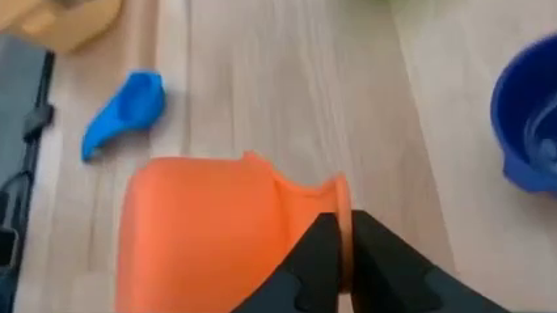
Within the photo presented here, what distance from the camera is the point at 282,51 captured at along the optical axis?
336 mm

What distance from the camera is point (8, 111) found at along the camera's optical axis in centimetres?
238.6

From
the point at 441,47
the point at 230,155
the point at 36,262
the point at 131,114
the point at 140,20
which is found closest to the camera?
the point at 441,47

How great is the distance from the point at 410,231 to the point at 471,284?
4.1 cm

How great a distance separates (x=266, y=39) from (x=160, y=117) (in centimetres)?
12.3

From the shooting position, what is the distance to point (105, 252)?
1.234 ft

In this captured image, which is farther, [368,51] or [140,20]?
[140,20]

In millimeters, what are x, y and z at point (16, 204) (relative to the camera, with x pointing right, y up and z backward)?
(-285, -53, -471)

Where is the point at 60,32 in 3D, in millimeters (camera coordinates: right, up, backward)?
(-239, 137, -475)

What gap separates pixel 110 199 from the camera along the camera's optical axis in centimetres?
39.6

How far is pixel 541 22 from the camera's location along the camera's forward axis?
0.757 ft

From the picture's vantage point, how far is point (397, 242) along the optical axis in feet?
0.275

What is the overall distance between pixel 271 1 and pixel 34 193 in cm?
33.3

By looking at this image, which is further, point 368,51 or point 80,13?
point 80,13

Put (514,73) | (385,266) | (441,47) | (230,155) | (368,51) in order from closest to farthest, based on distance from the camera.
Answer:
(385,266)
(514,73)
(441,47)
(368,51)
(230,155)

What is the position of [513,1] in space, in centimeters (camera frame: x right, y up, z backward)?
(13.8, 9.1, -24.4)

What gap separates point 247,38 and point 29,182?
1.021 feet

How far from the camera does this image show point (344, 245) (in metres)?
0.089

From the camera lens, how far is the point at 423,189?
0.783 feet

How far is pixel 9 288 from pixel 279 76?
35.4cm

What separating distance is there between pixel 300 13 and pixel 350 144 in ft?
0.417

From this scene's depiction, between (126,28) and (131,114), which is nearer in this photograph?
(131,114)

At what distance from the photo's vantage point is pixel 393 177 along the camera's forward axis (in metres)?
0.251
